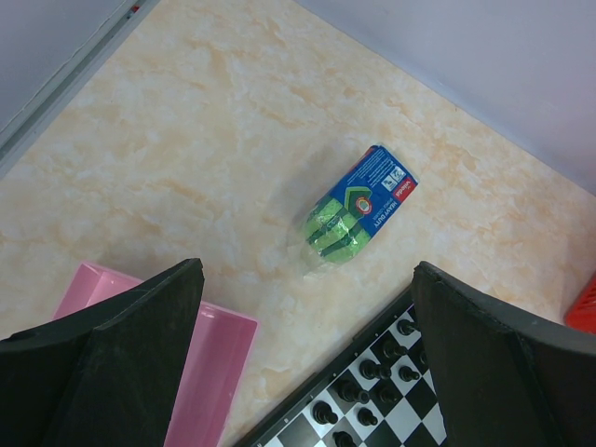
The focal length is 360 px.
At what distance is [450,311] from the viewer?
0.108 meters

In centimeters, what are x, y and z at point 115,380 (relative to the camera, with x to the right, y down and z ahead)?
(-4.4, 3.7, 8.4)

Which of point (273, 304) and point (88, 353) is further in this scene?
point (273, 304)

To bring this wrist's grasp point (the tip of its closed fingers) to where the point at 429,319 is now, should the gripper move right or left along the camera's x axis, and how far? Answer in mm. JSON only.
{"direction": "right", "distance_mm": 43}

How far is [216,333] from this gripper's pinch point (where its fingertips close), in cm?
23.8

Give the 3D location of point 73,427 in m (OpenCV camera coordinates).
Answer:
(-0.046, 0.041, 0.072)

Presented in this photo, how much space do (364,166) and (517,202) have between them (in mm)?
300

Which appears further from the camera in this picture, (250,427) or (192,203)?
(192,203)

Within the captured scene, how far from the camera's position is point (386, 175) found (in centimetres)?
38.4

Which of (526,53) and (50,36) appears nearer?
(50,36)

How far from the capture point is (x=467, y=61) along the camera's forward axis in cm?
50.1

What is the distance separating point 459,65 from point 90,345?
22.36 inches

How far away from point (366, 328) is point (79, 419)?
351mm

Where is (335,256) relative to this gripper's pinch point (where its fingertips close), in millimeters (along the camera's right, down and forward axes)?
(33, 14, 225)

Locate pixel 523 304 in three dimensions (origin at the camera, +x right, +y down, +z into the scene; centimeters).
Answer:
(29.9, 10.8, 48.7)

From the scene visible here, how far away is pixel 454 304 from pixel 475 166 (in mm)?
485

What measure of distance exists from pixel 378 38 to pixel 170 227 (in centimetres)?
39.7

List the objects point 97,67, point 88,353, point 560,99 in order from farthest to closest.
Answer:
point 560,99
point 97,67
point 88,353

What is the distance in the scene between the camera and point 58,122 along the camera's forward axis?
368 mm

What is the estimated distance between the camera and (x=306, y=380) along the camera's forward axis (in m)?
0.373

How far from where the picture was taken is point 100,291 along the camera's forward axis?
0.333m

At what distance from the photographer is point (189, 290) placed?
135 millimetres

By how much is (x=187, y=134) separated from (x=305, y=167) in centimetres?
14.1

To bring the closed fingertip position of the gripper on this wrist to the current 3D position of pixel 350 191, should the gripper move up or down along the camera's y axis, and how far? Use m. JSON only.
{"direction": "up", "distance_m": 0.052}

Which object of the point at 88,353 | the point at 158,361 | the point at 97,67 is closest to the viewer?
the point at 88,353

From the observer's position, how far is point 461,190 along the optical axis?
50.8 cm

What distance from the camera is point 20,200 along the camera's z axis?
1.109 ft
